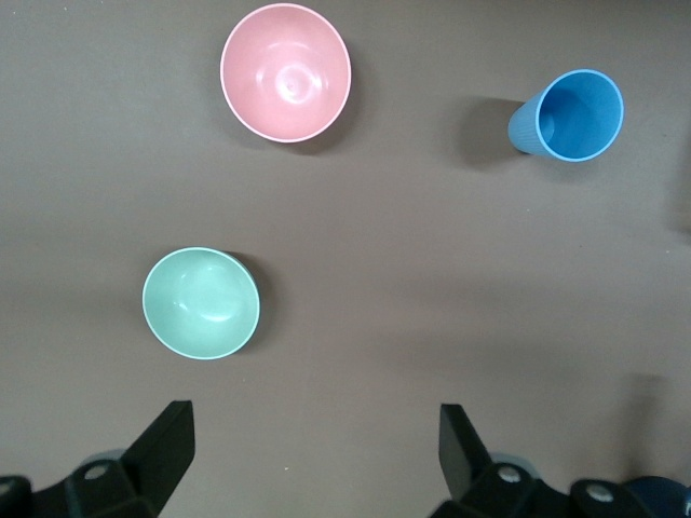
<question>how far away is the green bowl @ 201,303 from the camera in this shot
(in meters) Format: JSON</question>
<answer>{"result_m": 0.528}</answer>
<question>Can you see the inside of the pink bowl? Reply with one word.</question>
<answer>Yes</answer>
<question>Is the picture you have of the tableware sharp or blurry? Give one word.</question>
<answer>Sharp</answer>
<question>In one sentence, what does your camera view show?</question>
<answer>A pink bowl, a mint green bowl and a blue cup sit apart on a plain grey surface, with black gripper fingers at the bottom edge.</answer>
<question>How far is the point at 281,391 from where the picture was taken (meters)? Format: JSON</question>
<answer>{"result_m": 0.559}</answer>
<question>Estimate the distance between the camera and the point at 356,331. (in meters) Format: JSON</question>
<answer>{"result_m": 0.543}</answer>
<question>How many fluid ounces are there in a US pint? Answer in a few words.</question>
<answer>16 fluid ounces</answer>
<question>I'd like the distance from the camera to the point at 30,134. (in meters) Format: JSON</question>
<answer>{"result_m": 0.494}</answer>
